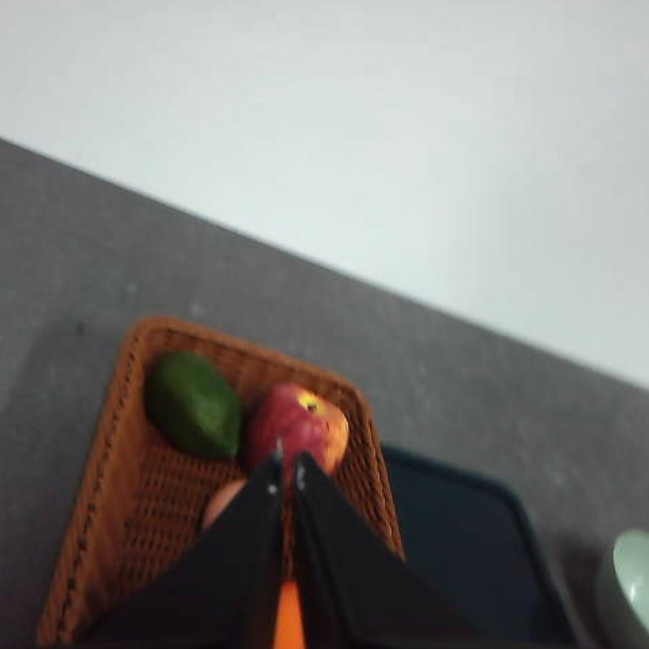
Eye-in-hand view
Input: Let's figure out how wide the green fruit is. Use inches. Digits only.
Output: 2.6
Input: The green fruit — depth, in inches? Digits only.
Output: 16.1
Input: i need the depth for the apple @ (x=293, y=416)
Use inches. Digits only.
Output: 16.1
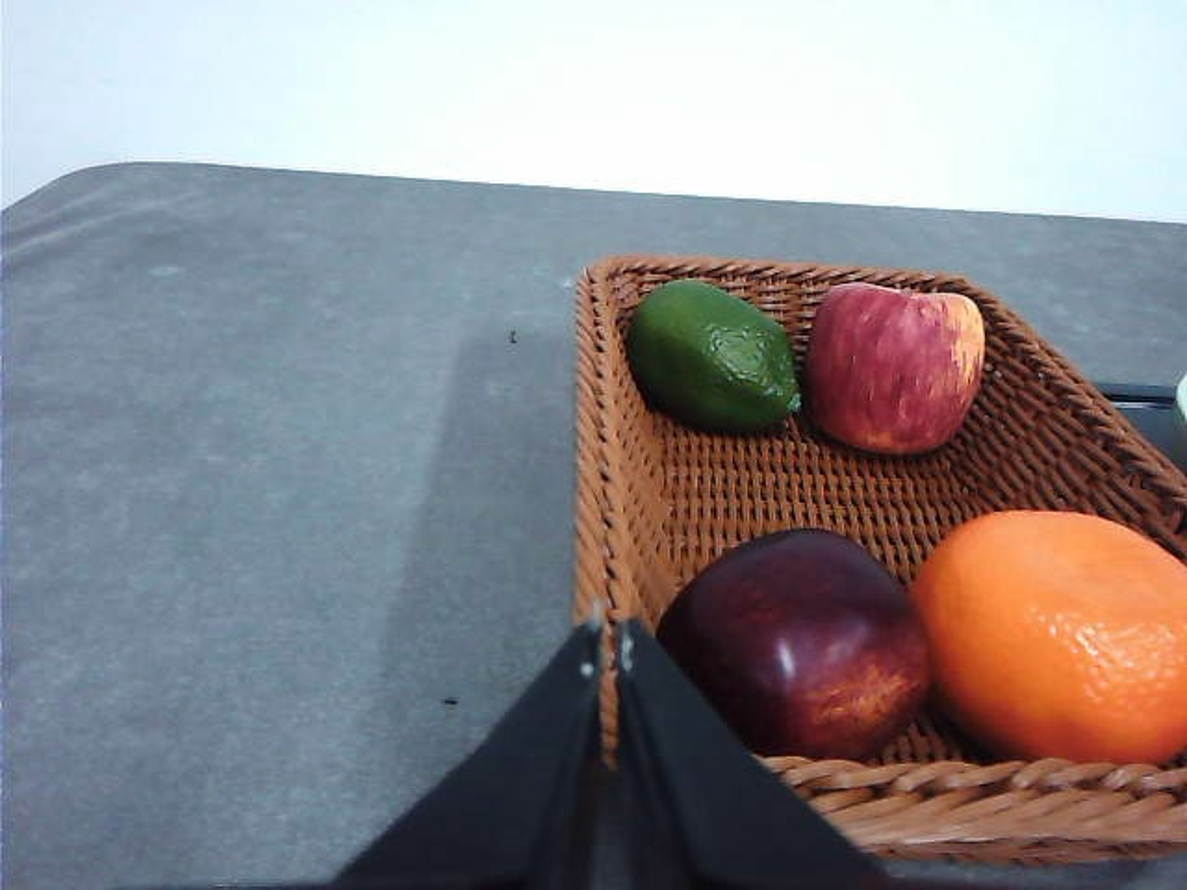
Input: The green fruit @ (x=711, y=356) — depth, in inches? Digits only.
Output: 13.7
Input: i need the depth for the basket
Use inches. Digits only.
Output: 13.2
